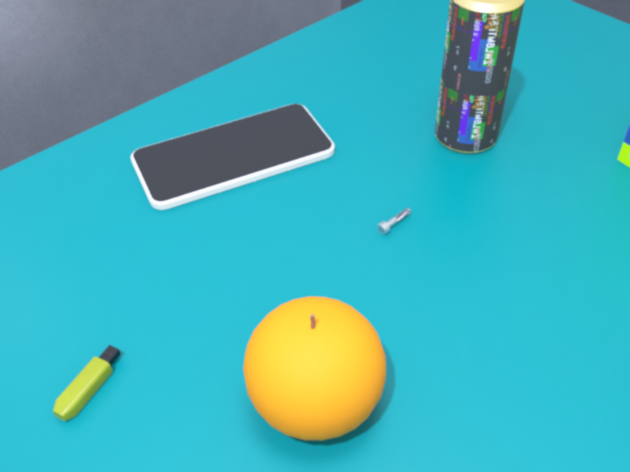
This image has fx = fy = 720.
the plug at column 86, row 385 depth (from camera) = 0.44 meters.
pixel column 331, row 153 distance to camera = 0.60 meters.
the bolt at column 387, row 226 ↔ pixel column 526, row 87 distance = 0.24 meters.
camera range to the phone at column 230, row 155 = 0.59 meters.
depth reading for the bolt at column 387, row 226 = 0.53 meters.
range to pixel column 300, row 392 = 0.37 meters.
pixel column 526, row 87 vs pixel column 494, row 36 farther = Pixel column 526, row 87.
